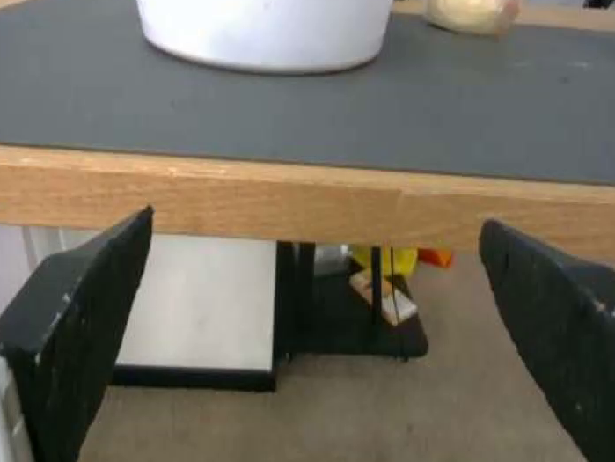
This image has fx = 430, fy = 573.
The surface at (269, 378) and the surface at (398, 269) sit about fifty-four centimetres from each other.
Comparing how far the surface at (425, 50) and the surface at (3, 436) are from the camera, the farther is the surface at (425, 50).
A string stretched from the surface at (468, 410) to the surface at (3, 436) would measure one hundred twenty-six centimetres.
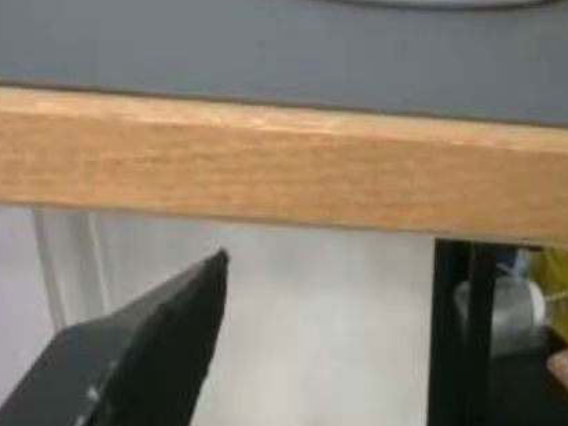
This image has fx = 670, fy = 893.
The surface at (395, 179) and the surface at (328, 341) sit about eighty-six centimetres from each other.
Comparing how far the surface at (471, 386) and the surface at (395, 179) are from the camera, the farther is the surface at (471, 386).
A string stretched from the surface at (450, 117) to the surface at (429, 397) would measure ninety-six centimetres.
